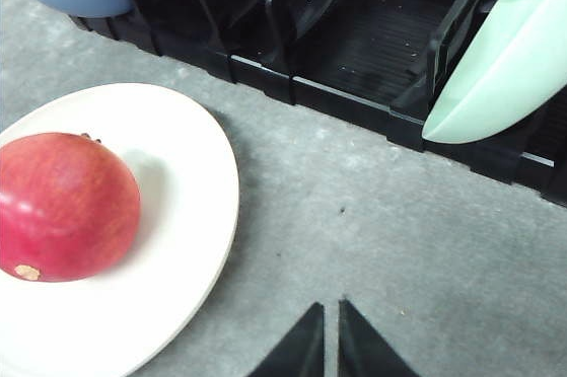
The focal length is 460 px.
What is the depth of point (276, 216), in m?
0.26
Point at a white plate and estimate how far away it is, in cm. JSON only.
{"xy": [181, 220], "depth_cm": 27.3}
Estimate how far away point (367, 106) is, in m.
0.26
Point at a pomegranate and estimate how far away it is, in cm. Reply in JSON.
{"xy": [64, 208], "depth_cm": 21.5}
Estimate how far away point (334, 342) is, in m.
0.23
